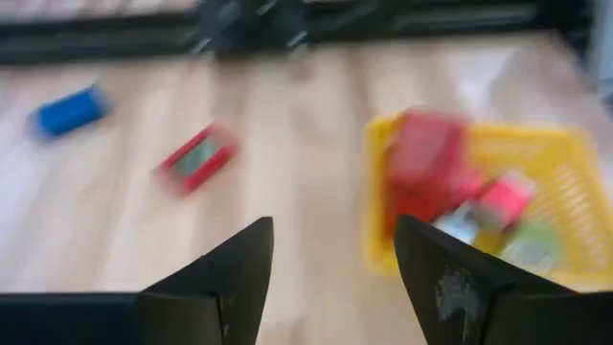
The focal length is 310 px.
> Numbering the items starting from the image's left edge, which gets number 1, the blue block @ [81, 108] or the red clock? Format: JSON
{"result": "the blue block"}
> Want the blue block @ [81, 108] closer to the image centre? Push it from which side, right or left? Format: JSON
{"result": "left"}
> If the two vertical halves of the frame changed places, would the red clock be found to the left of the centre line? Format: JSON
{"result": "no"}
